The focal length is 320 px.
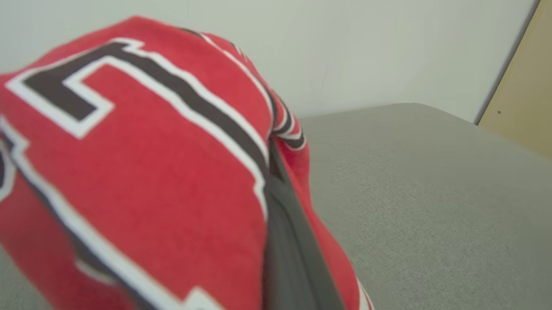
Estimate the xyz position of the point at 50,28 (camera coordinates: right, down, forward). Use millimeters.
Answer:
(-310, -175, 380)

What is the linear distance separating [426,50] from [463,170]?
1.540 ft

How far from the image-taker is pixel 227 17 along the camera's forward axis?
1.687 feet

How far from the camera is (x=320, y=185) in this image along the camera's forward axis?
41.2cm

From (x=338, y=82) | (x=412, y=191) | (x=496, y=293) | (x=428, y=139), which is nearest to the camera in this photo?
(x=496, y=293)

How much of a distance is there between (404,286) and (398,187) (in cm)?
15.5

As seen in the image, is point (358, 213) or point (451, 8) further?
point (451, 8)

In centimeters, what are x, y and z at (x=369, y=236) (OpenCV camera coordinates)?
(9.8, 8.6, 36.4)

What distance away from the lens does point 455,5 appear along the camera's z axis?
81.9 cm

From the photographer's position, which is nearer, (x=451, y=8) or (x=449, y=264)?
(x=449, y=264)

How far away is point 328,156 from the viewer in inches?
18.48

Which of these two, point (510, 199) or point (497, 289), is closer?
point (497, 289)

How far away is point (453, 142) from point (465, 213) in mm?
207

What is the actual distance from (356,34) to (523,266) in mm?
505

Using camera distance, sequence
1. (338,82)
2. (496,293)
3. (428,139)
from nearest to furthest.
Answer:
1. (496,293)
2. (428,139)
3. (338,82)

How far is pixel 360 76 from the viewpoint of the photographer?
798 mm

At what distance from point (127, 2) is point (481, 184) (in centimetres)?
58.4

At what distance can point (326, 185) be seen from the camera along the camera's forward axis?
1.362 ft

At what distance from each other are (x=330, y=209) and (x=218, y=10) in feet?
1.175

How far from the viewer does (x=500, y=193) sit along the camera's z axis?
503 mm

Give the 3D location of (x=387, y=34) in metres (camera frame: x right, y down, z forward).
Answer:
(0.258, -0.283, 0.752)

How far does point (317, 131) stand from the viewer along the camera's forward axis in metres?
0.524

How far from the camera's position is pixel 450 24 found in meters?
0.858
